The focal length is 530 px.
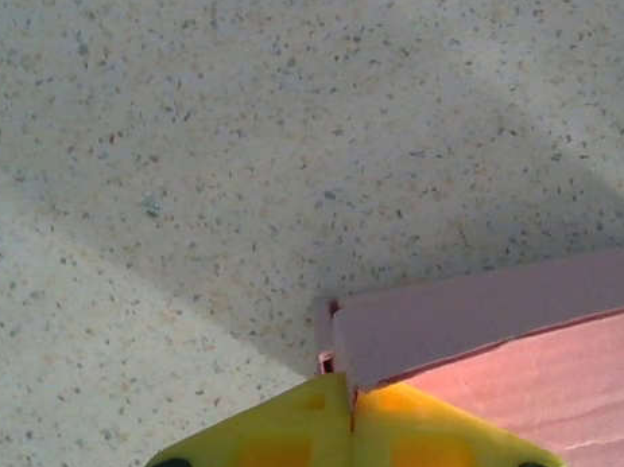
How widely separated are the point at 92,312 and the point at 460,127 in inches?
6.61

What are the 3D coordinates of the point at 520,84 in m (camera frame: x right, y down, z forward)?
(0.089, -0.064, 0.216)

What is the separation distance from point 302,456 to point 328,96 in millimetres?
169

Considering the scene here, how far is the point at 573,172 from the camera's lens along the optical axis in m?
0.214

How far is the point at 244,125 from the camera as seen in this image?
217 millimetres

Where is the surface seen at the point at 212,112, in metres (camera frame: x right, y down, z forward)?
(-0.041, -0.050, 0.217)

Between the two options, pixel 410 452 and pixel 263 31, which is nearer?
pixel 410 452

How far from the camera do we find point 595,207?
0.214 metres

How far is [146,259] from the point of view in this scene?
21.6 cm

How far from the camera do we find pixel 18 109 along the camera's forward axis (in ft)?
0.716

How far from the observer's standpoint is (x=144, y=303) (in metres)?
0.215

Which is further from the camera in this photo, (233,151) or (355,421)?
(233,151)

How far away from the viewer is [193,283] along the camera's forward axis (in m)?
0.215

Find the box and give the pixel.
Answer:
(616, 347)

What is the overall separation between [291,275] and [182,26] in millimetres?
113

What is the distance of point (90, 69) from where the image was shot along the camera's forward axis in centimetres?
21.8
